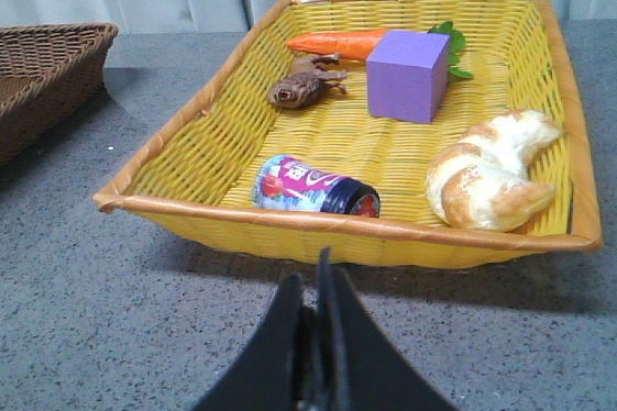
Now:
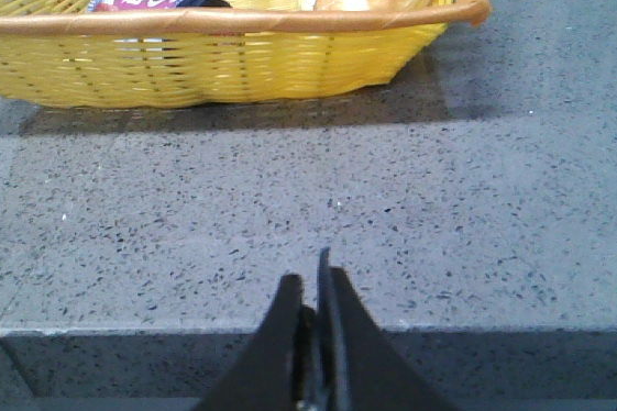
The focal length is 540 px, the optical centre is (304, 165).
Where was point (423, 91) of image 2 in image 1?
[536, 271]
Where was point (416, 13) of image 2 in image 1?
[537, 243]
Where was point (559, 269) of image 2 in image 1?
out of view
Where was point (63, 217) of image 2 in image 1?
hidden
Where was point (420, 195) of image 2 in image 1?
[532, 398]
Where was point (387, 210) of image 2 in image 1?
[502, 410]
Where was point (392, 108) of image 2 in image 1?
[506, 288]
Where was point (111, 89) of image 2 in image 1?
[273, 250]
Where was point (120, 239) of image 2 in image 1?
hidden
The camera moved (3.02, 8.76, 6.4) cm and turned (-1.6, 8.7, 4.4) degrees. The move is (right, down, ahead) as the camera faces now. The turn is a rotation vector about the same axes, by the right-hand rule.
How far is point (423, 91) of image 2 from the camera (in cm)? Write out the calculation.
Same point in image 1: (536, 271)
Lens distortion: small
With the camera's turn undone = (536, 271) rotated by (1.6, -8.7, -4.4) degrees = (450, 236)
Disparity in y = 236 - 91 = 145 px
Pixels from centre = 236 - 165 = 71 px
Depth = (focal length * move down - pixels from centre * move ahead) / disparity = (540 * 8.76 - 71 * 6.4) / 145 = (4730.4 - 454.4) / 145 = 4276 / 145 = 29.5 cm
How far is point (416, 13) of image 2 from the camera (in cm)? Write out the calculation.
Same point in image 1: (537, 243)
Lens distortion: small
With the camera's turn undone = (537, 243) rotated by (1.6, -8.7, -4.4) degrees = (449, 210)
Disparity in y = 210 - 13 = 197 px
Pixels from centre = 210 - 165 = 45 px
Depth = (focal length * move down - pixels from centre * move ahead) / disparity = (540 * 8.76 - 45 * 6.4) / 197 = (4730.4 - 288) / 197 = 4442.4 / 197 = 22.6 cm
